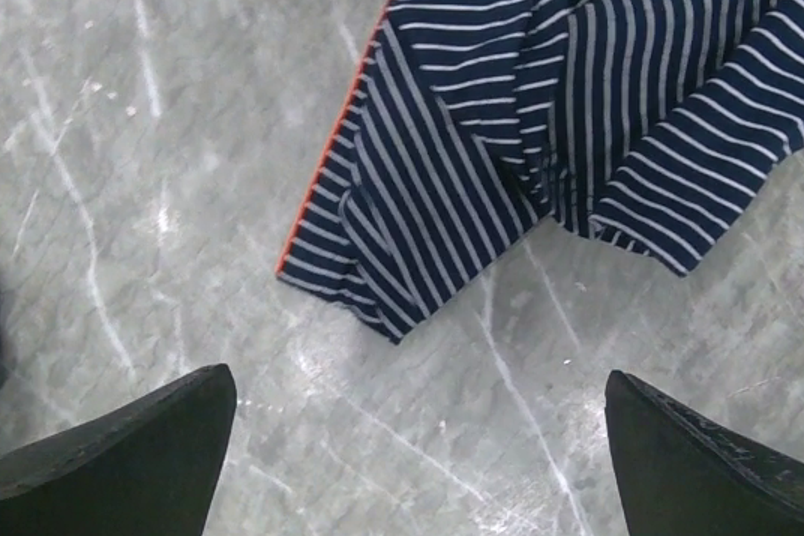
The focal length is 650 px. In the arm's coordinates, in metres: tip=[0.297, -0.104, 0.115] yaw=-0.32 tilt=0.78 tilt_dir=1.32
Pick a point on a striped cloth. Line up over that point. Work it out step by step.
Striped cloth: pixel (597, 80)
Spot straight below the gripper: (445, 325)
Offset right in the picture: about 0.051 m
Offset up in the picture: about 0.085 m
Picture right, in the arm's axes = (cos(yaw), sin(yaw)) = (cos(-0.32), sin(-0.32)) = (0.949, -0.315)
Picture up, in the arm's axes = (-sin(yaw), cos(yaw)) = (0.315, 0.949)
Move = offset right * picture right + offset up * picture up = 0.051 * (0.949, -0.315) + 0.085 * (0.315, 0.949) = (0.075, 0.065) m
New position = tip + move = (0.297, -0.104) + (0.075, 0.065) = (0.372, -0.039) m
Distance to move = sqrt(0.075^2 + 0.065^2) = 0.099 m
Already lined up (within 0.02 m)? 0.099 >= 0.02, so no
